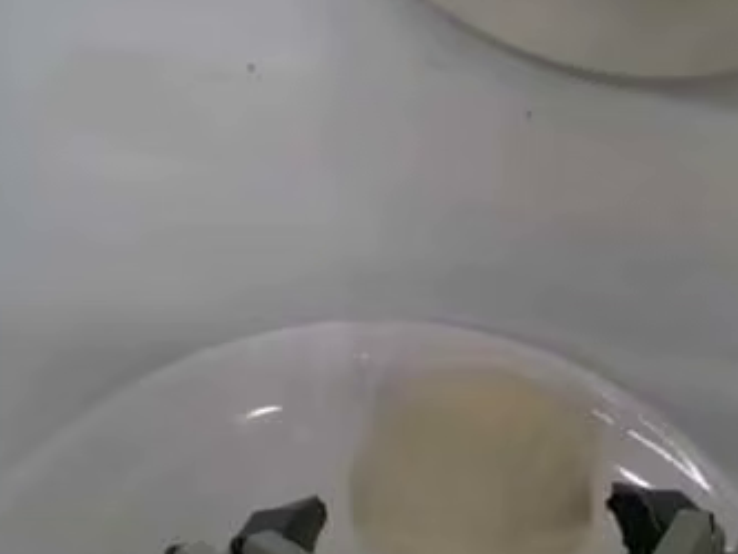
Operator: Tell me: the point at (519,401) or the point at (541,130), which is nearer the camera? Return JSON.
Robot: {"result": "point at (519,401)"}
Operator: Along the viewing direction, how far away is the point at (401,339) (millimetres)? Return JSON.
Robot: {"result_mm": 258}
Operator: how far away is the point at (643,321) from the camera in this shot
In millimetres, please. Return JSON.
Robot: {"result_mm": 277}
